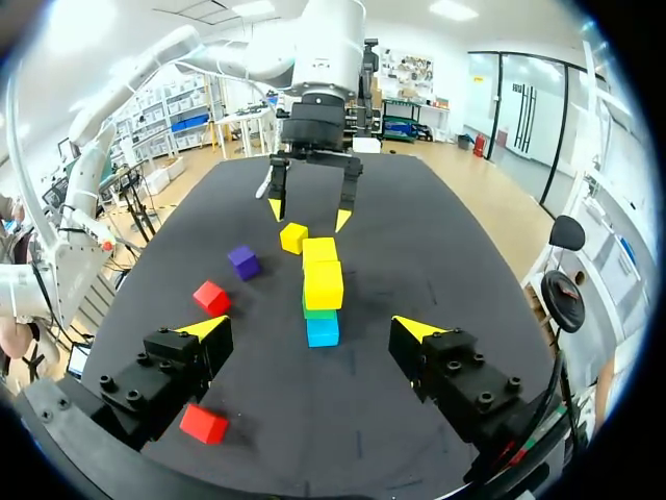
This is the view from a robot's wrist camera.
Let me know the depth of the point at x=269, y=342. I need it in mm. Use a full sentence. The estimated depth of the point at x=269, y=342 from the camera is 218 millimeters.
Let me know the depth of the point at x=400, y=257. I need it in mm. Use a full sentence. The estimated depth of the point at x=400, y=257 from the camera is 308 millimeters.
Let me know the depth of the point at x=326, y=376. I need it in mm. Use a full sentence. The estimated depth of the point at x=326, y=376 from the camera is 188 millimeters.
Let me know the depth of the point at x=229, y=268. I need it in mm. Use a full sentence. The estimated depth of the point at x=229, y=268 from the camera is 302 millimeters.
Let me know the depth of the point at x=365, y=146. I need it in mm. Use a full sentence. The estimated depth of the point at x=365, y=146 from the camera is 2372 millimeters.
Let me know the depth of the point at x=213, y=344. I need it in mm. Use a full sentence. The estimated depth of the point at x=213, y=344 from the camera is 78 millimeters.
